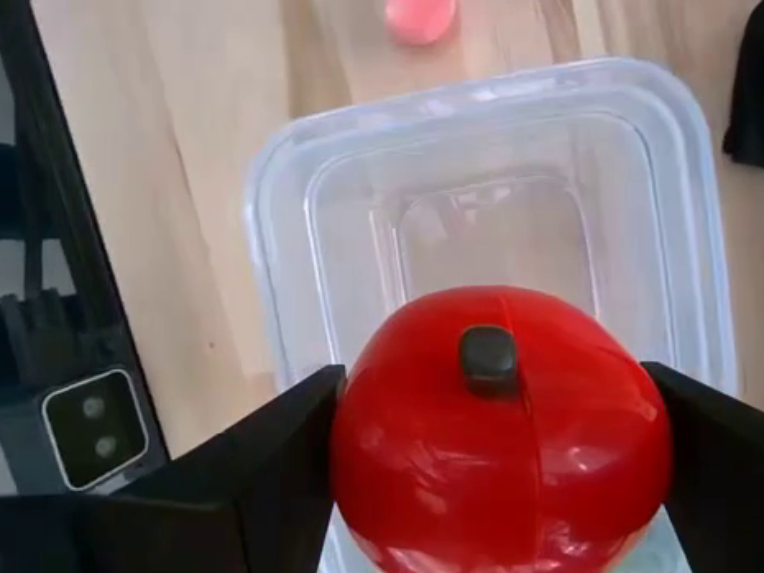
<question>As a diptych made by cutting this image in two, which panel shows the large red toy fruit at column 500, row 440, left or right?</question>
<answer>right</answer>
<question>Suppose two grippers wait at opposite side edges of the image. Which one, right or left, has the shorter reach to the large red toy fruit at column 500, row 440?</question>
<answer>right</answer>
